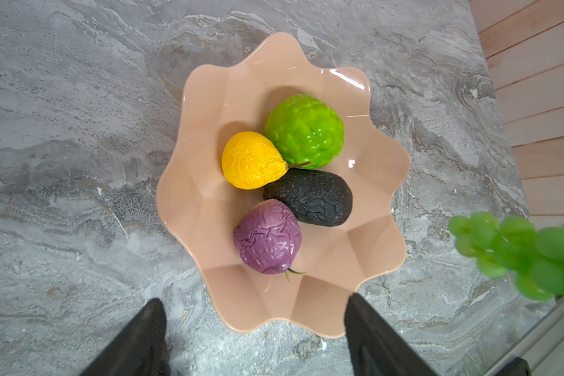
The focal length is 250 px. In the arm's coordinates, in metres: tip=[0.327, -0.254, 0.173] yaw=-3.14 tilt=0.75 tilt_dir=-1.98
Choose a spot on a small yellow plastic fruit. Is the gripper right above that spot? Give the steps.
Small yellow plastic fruit: at (253, 163)
Where the gripper would land: (204, 267)
Offset right in the picture ≈ 0.037 m
Offset up in the picture ≈ 0.077 m
Picture right, in the arm's axes = (cos(yaw), sin(yaw)) = (cos(-3.14), sin(-3.14)) = (-1.000, -0.002)
Picture up, in the arm's axes = (-sin(yaw), cos(yaw)) = (0.002, -1.000)
Move = offset right * picture right + offset up * picture up = 0.037 * (-1.000, -0.002) + 0.077 * (0.002, -1.000) = (-0.037, -0.077) m
Target = tip + move = (0.327, -0.254) + (-0.037, -0.077) = (0.290, -0.331) m
Distance to move = sqrt((-0.037)^2 + (-0.077)^2) = 0.085 m
Lined up (within 0.02 m)? 0.085 >= 0.02, so no
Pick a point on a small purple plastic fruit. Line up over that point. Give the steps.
Small purple plastic fruit: at (268, 232)
Where the gripper would land: (204, 267)
Offset right in the picture ≈ 0.046 m
Offset up in the picture ≈ 0.024 m
Picture right, in the arm's axes = (cos(yaw), sin(yaw)) = (cos(-3.14), sin(-3.14)) = (-1.000, -0.002)
Picture up, in the arm's axes = (-sin(yaw), cos(yaw)) = (0.002, -1.000)
Move = offset right * picture right + offset up * picture up = 0.046 * (-1.000, -0.002) + 0.024 * (0.002, -1.000) = (-0.046, -0.024) m
Target = tip + move = (0.327, -0.254) + (-0.046, -0.024) = (0.281, -0.278) m
Distance to move = sqrt((-0.046)^2 + (-0.024)^2) = 0.052 m
Lined up before moving (within 0.02 m)? 0.052 >= 0.02, so no
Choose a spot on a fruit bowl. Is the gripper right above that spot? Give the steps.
Fruit bowl: at (231, 98)
Where the gripper would land: (204, 267)
Offset right in the picture ≈ 0.022 m
Offset up in the picture ≈ 0.142 m
Picture right, in the arm's axes = (cos(yaw), sin(yaw)) = (cos(-3.14), sin(-3.14)) = (-1.000, -0.002)
Picture up, in the arm's axes = (-sin(yaw), cos(yaw)) = (0.002, -1.000)
Move = offset right * picture right + offset up * picture up = 0.022 * (-1.000, -0.002) + 0.142 * (0.002, -1.000) = (-0.022, -0.142) m
Target = tip + move = (0.327, -0.254) + (-0.022, -0.142) = (0.305, -0.396) m
Distance to move = sqrt((-0.022)^2 + (-0.142)^2) = 0.144 m
Lined up (within 0.02 m)? 0.144 >= 0.02, so no
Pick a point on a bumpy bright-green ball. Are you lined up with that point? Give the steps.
Bumpy bright-green ball: at (304, 131)
Where the gripper would land: (204, 267)
Offset right in the picture ≈ 0.077 m
Offset up in the picture ≈ 0.103 m
Picture right, in the arm's axes = (cos(yaw), sin(yaw)) = (cos(-3.14), sin(-3.14)) = (-1.000, -0.002)
Picture up, in the arm's axes = (-sin(yaw), cos(yaw)) = (0.002, -1.000)
Move = offset right * picture right + offset up * picture up = 0.077 * (-1.000, -0.002) + 0.103 * (0.002, -1.000) = (-0.077, -0.103) m
Target = tip + move = (0.327, -0.254) + (-0.077, -0.103) = (0.250, -0.357) m
Distance to move = sqrt((-0.077)^2 + (-0.103)^2) = 0.129 m
Lined up (within 0.02 m)? 0.129 >= 0.02, so no
